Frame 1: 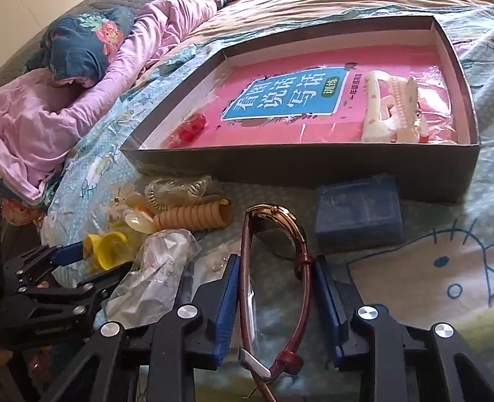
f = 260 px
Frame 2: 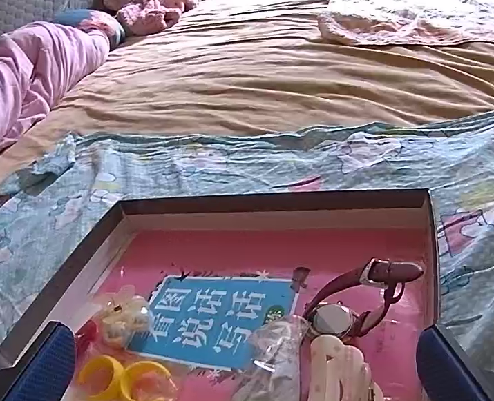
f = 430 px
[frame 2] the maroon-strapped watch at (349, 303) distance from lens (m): 0.286
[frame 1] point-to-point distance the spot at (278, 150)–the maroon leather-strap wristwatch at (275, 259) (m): 0.059
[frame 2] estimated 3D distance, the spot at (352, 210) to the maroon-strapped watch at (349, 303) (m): 0.088
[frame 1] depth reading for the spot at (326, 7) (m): 0.440
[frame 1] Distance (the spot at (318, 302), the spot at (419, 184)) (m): 0.077
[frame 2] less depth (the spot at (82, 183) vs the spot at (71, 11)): spot at (82, 183)
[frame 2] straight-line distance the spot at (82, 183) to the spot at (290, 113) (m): 0.320
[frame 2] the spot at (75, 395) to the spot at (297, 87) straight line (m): 0.543
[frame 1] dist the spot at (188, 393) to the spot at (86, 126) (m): 0.693
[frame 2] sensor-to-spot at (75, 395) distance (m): 0.272
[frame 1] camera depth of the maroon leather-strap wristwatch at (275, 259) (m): 0.139
